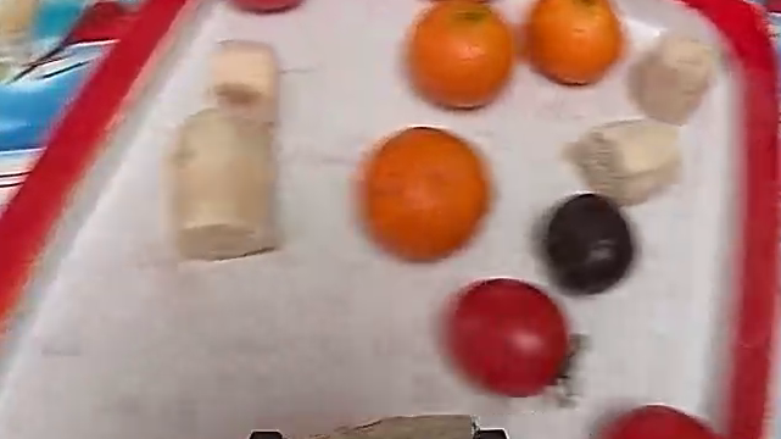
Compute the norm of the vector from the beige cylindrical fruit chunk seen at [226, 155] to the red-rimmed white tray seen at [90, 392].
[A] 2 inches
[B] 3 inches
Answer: [B] 3 inches
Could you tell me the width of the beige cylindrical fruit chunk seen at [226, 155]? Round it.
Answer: 1 inch
